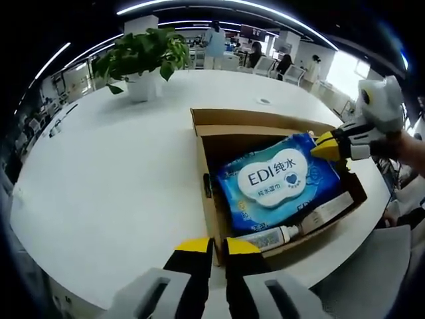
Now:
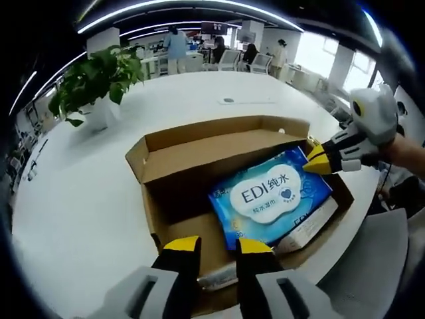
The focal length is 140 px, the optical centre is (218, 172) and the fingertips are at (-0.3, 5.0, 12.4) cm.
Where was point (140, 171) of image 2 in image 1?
[195, 128]
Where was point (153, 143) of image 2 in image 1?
[199, 118]
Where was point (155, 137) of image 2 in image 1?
[201, 113]
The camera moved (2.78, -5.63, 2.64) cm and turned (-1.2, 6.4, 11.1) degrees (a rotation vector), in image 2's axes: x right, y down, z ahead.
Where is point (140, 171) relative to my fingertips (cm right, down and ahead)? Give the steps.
Match in image 1: (195, 128)
Lens distortion: large, but it has little effect on this depth
With the camera's turn undone = (195, 128) rotated by (1.2, -6.4, -11.1) degrees = (170, 130)
Disparity in y = 130 - 171 = -41 px
Pixels from centre = 130 - 172 = -42 px
Depth = (focal length * move down - pixels from centre * move ahead) / disparity = (140 * (-5.63) - (-42) * 2.64) / (-41) = (-788.2 - (-110.88)) / (-41) = -677.32 / (-41) = 16.5 cm
Right of the camera: about -10.4 cm
Down from the camera: about -0.1 cm
From the fingertips = (right, down, depth) - fingertips = (-10.4, -0.1, 16.5) - (-0.3, 5.0, 12.4) = (-10.1, -5.1, 4.1) cm
Between the fingers? no
